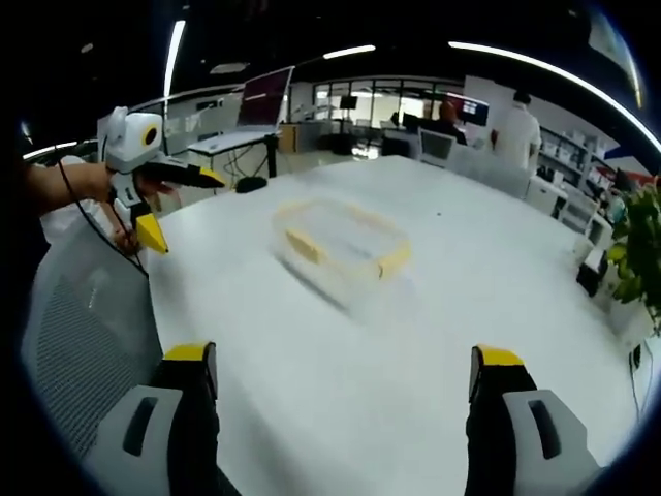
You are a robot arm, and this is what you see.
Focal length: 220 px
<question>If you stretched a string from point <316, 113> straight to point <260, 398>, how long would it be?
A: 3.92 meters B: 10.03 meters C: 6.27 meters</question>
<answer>C</answer>
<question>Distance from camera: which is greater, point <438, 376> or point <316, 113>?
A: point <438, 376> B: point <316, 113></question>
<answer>B</answer>
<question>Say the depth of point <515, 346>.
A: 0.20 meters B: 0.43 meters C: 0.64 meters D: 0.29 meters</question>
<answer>A</answer>
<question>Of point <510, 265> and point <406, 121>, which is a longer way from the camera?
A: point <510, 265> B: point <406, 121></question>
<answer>B</answer>
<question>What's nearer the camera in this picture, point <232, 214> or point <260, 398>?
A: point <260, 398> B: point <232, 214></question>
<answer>A</answer>
